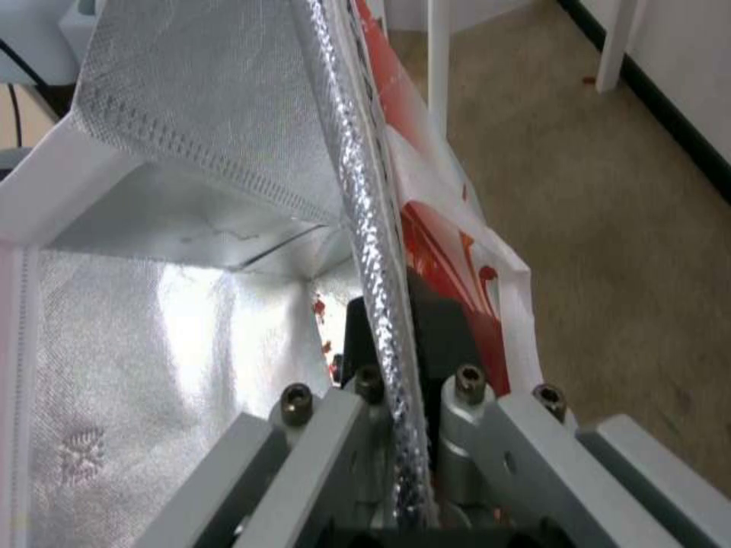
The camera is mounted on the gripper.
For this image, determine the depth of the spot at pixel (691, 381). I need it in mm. ~712 mm.
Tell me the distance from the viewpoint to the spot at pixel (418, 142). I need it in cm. ~15.9 cm.
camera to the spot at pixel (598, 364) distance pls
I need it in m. ~0.761 m.
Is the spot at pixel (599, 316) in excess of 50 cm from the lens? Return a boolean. True
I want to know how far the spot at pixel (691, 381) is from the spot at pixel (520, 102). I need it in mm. ~721 mm.
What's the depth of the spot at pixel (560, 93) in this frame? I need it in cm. ~111.6 cm.
